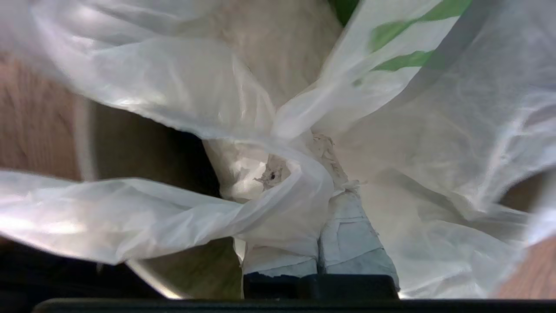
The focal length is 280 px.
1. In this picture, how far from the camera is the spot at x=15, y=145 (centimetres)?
40.7
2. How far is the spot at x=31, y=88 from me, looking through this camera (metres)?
0.384
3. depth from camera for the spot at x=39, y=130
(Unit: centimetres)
40.1
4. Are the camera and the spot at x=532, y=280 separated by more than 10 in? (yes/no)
Yes
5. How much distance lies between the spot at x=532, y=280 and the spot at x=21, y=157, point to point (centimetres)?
91.7
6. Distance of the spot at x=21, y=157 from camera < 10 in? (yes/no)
No
